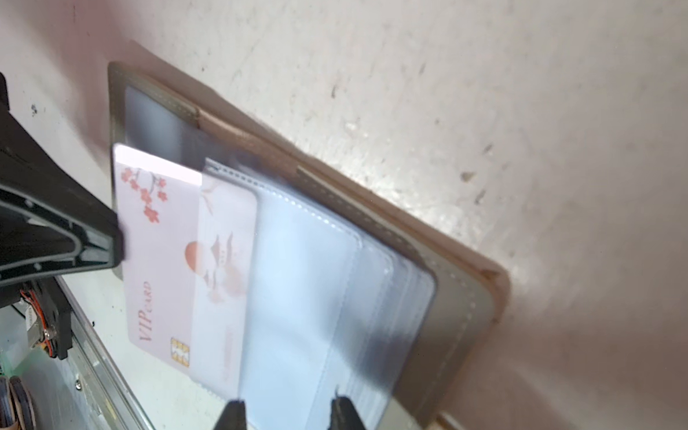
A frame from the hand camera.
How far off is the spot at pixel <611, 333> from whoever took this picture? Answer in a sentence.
The camera is separated from the spot at pixel <611, 333> by 78mm.
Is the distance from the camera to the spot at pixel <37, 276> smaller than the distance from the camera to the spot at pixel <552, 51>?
no
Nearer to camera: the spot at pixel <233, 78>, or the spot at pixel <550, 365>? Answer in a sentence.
Looking at the spot at pixel <233, 78> and the spot at pixel <550, 365>, what sits nearer the lens is the spot at pixel <550, 365>.
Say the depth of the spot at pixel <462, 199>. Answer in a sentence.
The distance from the camera to the spot at pixel <462, 199> is 86mm.
